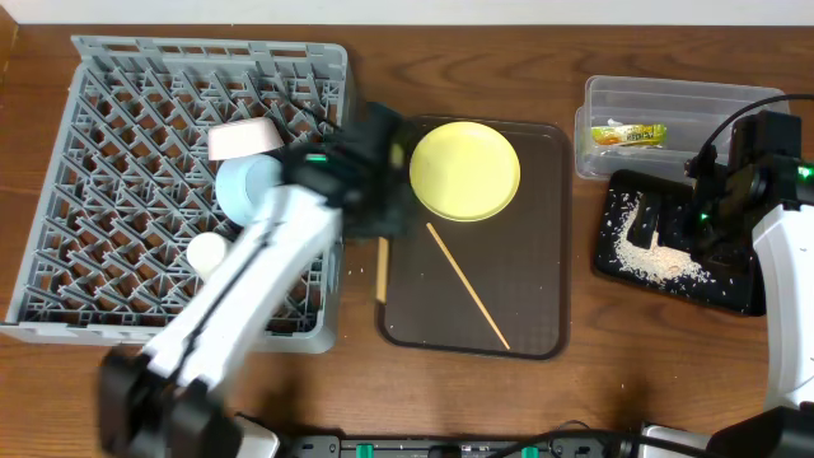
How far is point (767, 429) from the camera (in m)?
0.41
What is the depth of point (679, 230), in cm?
67.1
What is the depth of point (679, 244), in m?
0.67
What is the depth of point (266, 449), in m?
0.66
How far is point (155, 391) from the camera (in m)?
0.47
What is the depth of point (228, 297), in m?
0.44
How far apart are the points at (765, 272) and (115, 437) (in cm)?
54.4
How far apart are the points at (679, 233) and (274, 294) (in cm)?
46.8
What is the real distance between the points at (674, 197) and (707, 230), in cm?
6.5
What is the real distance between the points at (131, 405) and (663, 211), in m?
0.59
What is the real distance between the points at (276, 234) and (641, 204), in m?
0.45
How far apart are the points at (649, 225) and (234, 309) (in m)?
0.49
